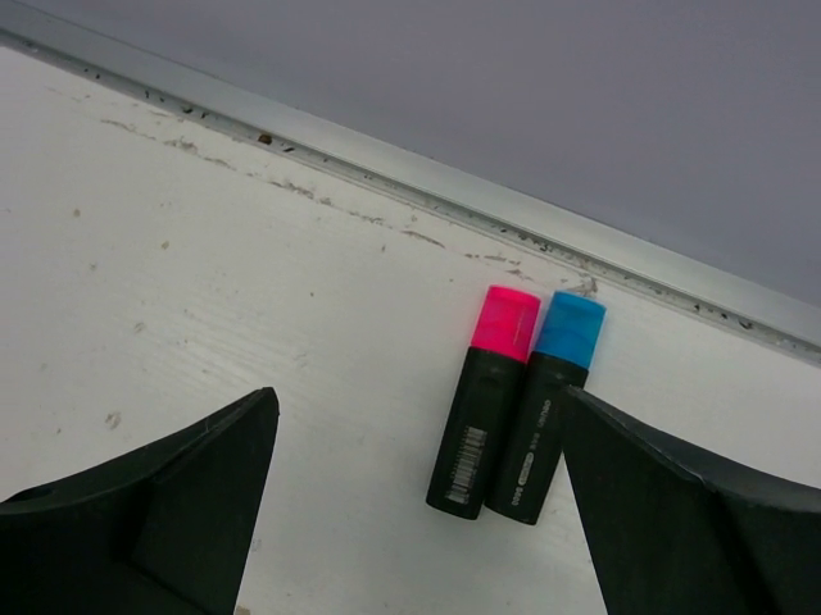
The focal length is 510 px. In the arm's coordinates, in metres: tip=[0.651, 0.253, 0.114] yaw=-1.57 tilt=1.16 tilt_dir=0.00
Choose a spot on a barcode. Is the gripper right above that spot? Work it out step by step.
Barcode: at (471, 447)
Going straight down, the gripper lands at: (420, 407)
Error right in the picture ≈ 0.022 m
Error up in the picture ≈ -0.019 m
Picture right, in the arm's axes = (cos(yaw), sin(yaw)) = (cos(-1.57), sin(-1.57)) = (0.001, -1.000)
Picture up, in the arm's axes = (-sin(yaw), cos(yaw)) = (1.000, 0.001)
Move = error right × picture right + error up × picture up = 0.022 × (0.001, -1.000) + (-0.019) × (1.000, 0.001) = (-0.019, -0.022) m
New position = tip + move = (0.651, 0.253) + (-0.019, -0.022) = (0.632, 0.231) m
Distance to move = √((-0.019)² + (-0.022)²) = 0.029 m
Lined up (within 0.02 m)? 0.029 ≥ 0.02, so no
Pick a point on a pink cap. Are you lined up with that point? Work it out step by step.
Pink cap: at (508, 314)
Going straight down, the gripper lands at: (420, 407)
Error right in the picture ≈ 0.041 m
Error up in the picture ≈ 0.041 m
Picture right, in the arm's axes = (cos(yaw), sin(yaw)) = (cos(-1.57), sin(-1.57)) = (0.001, -1.000)
Picture up, in the arm's axes = (-sin(yaw), cos(yaw)) = (1.000, 0.001)
Move = error right × picture right + error up × picture up = 0.041 × (0.001, -1.000) + 0.041 × (1.000, 0.001) = (0.041, -0.041) m
New position = tip + move = (0.651, 0.253) + (0.041, -0.041) = (0.692, 0.212) m
Distance to move = √(0.041² + (-0.041)²) = 0.058 m
Lined up (within 0.02 m)? 0.058 ≥ 0.02, so no
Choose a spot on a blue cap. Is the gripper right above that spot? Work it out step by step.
Blue cap: at (571, 327)
Going straight down, the gripper lands at: (420, 407)
Error right in the picture ≈ 0.069 m
Error up in the picture ≈ 0.034 m
Picture right, in the arm's axes = (cos(yaw), sin(yaw)) = (cos(-1.57), sin(-1.57)) = (0.001, -1.000)
Picture up, in the arm's axes = (-sin(yaw), cos(yaw)) = (1.000, 0.001)
Move = error right × picture right + error up × picture up = 0.069 × (0.001, -1.000) + 0.034 × (1.000, 0.001) = (0.034, -0.069) m
New position = tip + move = (0.651, 0.253) + (0.034, -0.069) = (0.685, 0.184) m
Distance to move = √(0.034² + (-0.069)²) = 0.077 m
Lined up (within 0.02 m)? 0.077 ≥ 0.02, so no
